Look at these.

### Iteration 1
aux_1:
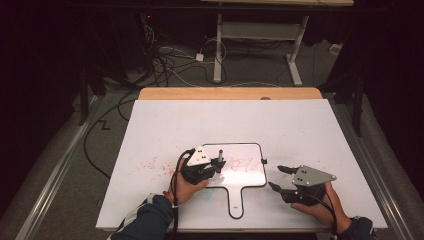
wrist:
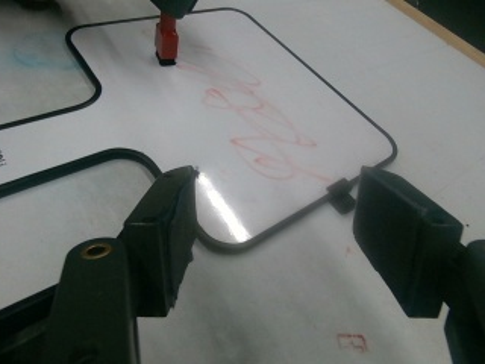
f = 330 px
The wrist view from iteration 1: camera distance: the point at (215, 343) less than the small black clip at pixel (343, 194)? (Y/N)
Y

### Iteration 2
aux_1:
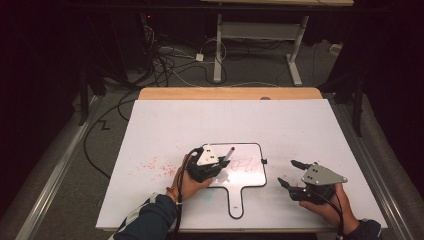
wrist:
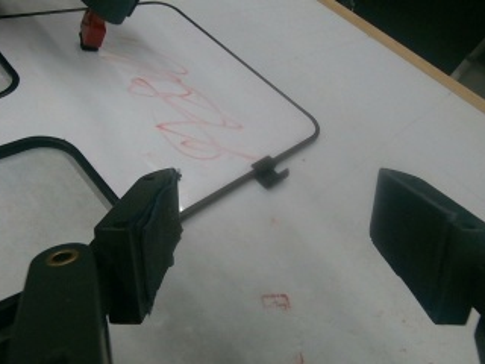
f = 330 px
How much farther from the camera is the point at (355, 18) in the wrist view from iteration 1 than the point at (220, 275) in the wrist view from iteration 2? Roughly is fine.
0.20 meters
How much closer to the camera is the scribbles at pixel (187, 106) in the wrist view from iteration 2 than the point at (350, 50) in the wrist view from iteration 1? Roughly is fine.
0.09 meters
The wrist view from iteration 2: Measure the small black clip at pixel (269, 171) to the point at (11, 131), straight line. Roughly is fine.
0.14 meters
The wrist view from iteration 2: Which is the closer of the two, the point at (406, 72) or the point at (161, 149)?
The point at (161, 149)
